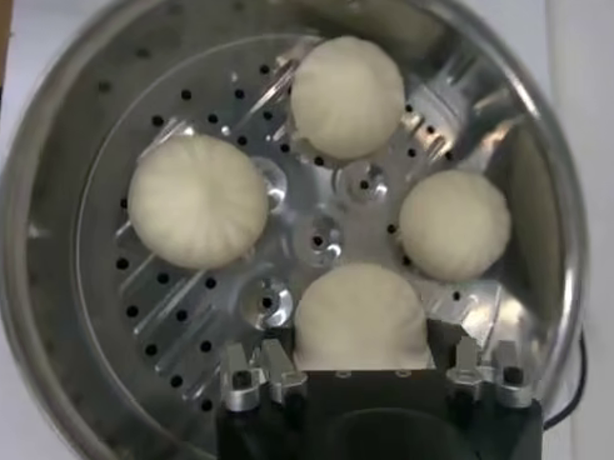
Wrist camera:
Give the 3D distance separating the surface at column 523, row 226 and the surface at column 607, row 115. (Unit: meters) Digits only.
0.325
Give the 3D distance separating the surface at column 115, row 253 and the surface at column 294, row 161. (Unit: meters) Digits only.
0.124
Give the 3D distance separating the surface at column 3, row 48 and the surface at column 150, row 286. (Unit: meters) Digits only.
1.215
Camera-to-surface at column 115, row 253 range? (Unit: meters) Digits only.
0.254
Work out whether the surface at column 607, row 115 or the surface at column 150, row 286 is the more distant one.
surface at column 607, row 115
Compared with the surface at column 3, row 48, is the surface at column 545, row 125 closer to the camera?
Yes
